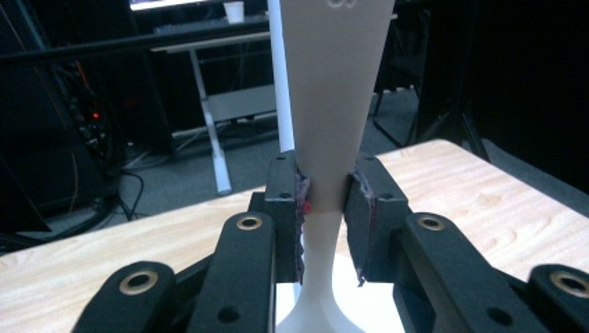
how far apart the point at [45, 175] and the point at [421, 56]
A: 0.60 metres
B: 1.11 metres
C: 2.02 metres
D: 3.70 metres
C
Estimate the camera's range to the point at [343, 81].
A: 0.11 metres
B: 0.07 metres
B
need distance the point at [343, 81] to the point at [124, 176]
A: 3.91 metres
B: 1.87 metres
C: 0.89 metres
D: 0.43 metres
B
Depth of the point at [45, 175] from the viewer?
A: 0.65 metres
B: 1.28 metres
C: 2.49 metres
B
